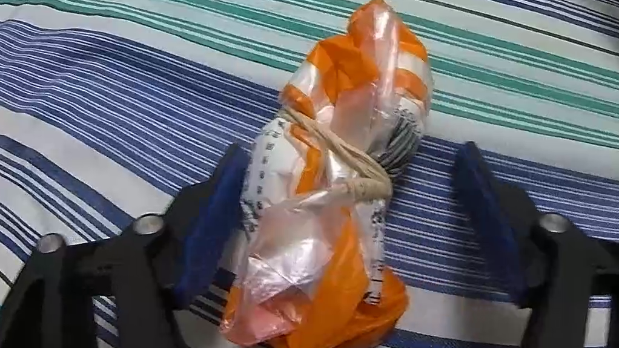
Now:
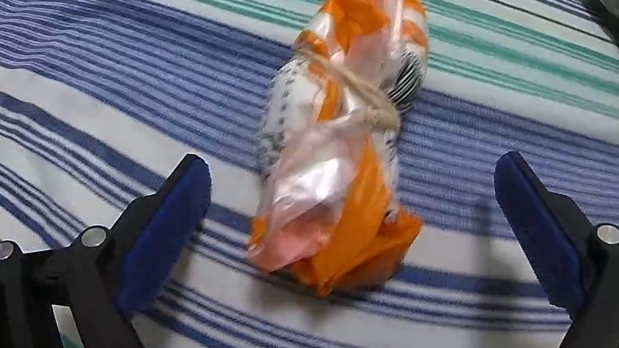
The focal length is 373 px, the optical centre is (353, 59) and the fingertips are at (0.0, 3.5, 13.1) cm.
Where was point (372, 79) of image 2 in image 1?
[359, 141]
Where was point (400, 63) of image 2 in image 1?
[392, 122]
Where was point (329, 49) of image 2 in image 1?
[314, 105]
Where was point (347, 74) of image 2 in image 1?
[331, 137]
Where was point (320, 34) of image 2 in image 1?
[304, 89]
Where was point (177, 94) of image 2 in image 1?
[169, 145]
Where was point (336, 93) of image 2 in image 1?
[318, 159]
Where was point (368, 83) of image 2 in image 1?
[354, 147]
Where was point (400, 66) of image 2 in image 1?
[392, 126]
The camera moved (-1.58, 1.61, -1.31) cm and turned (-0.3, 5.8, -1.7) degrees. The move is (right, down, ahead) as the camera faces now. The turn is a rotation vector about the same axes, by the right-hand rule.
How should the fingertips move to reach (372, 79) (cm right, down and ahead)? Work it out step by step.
In image 1: (359, 141)
Lens distortion: small
Without the rotation = (359, 141) rotated by (0.3, -5.8, 1.7) degrees = (319, 139)
Shift in y = 139 - 79 = 60 px
Pixels from centre = 139 - 59 = 80 px
Depth = (focal length * move down - pixels from centre * move ahead) / shift = (373 * 1.61 - 80 * (-1.31)) / 60 = (600.53 - (-104.8)) / 60 = 705.33 / 60 = 11.8 cm
Right of the camera = (x - centre x) * depth / focal length = (372 - 353) * 11.8 / 373 = 0.6 cm
Down from the camera = (y - centre y) * depth / focal length = (79 - 59) * 11.8 / 373 = 0.6 cm
Offset = (right, down, depth) - fingertips = (0.6, 0.6, 11.8) - (0.0, 3.5, 13.1) = (0.6, -2.9, -1.3) cm
Between the fingers? no
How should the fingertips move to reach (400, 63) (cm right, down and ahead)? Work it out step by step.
In image 1: (392, 122)
Lens distortion: small
Without the rotation = (392, 122) rotated by (0.3, -5.8, 1.7) degrees = (352, 120)
Shift in y = 120 - 63 = 57 px
Pixels from centre = 120 - 59 = 61 px
Depth = (focal length * move down - pixels from centre * move ahead) / shift = (373 * 1.61 - 61 * (-1.31)) / 57 = (600.53 - (-79.91)) / 57 = 680.44 / 57 = 11.9 cm
Right of the camera = (x - centre x) * depth / focal length = (400 - 353) * 11.9 / 373 = 1.5 cm
Down from the camera = (y - centre y) * depth / focal length = (63 - 59) * 11.9 / 373 = 0.1 cm
Offset = (right, down, depth) - fingertips = (1.5, 0.1, 11.9) - (0.0, 3.5, 13.1) = (1.5, -3.4, -1.2) cm
Between the fingers? no
